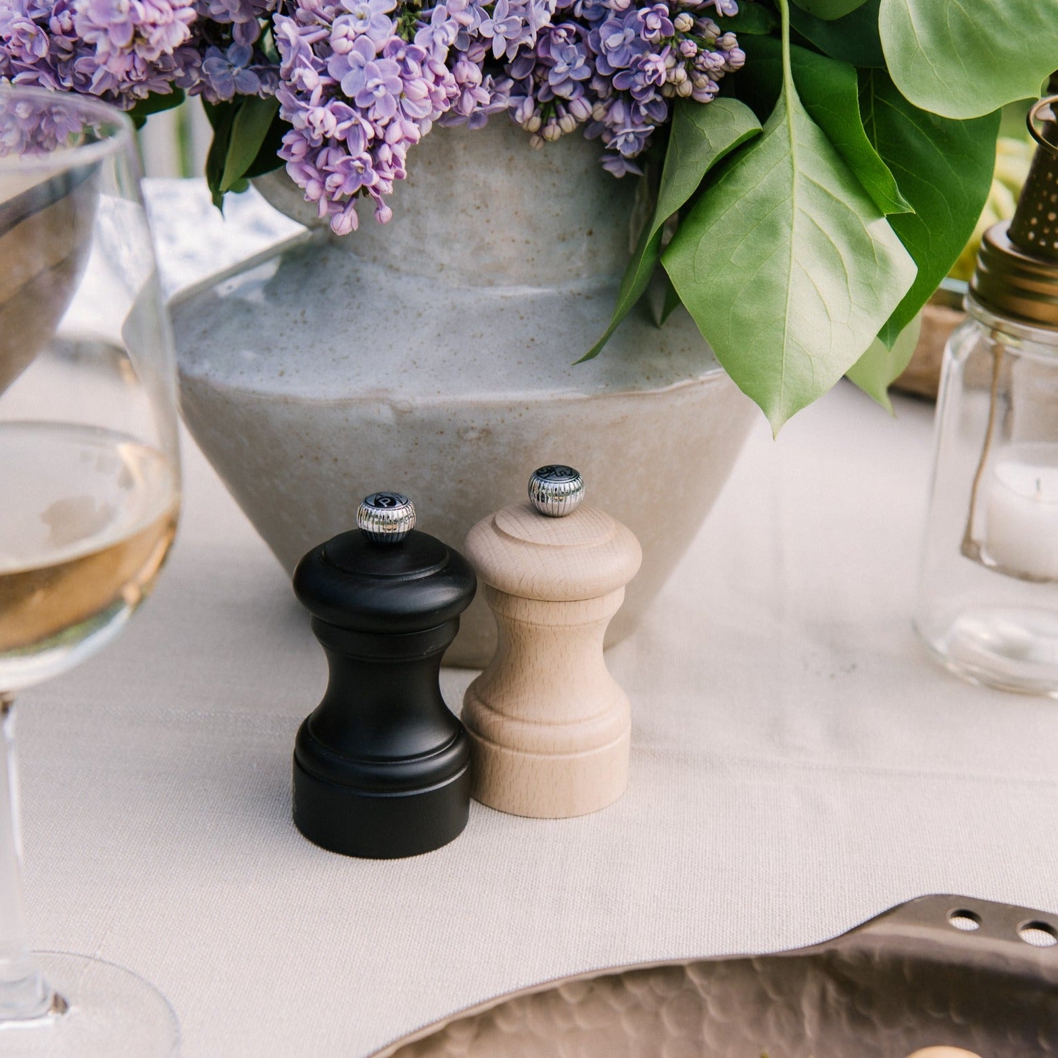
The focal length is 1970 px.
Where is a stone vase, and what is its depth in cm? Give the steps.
Position in the image: (457, 363)
Edge pixels: (178, 346), (732, 384)
Apparent size = √((732 - 178)² + (384 - 346)²) = 555 px
Actual size ≈ 17.0 cm
Depth = focal length × actual size / apparent size = 1970 × 17.0 / 555 = 60.3 cm
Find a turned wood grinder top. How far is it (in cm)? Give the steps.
Position in the image: (554, 544)
Edge pixels: (466, 537), (640, 550)
Apparent size = √((640 - 466)² + (550 - 537)²) = 174 px
Actual size ≈ 5.0 cm
Depth = focal length × actual size / apparent size = 1970 × 5.0 / 174 = 56.6 cm
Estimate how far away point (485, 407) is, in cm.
58.2
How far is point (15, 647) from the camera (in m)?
0.421
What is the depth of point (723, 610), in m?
0.694
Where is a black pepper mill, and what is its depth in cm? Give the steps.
Position in the image: (383, 689)
Edge pixels: (380, 857), (387, 492)
Apparent size = √((387 - 380)² + (857 - 492)²) = 365 px
Actual size ≈ 10.2 cm
Depth = focal length × actual size / apparent size = 1970 × 10.2 / 365 = 55.1 cm
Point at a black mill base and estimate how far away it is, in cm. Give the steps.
Position in the image: (379, 814)
Edge pixels: (294, 812), (468, 816)
Apparent size = √((468 - 294)² + (816 - 812)²) = 174 px
Actual size ≈ 4.9 cm
Depth = focal length × actual size / apparent size = 1970 × 4.9 / 174 = 55.5 cm
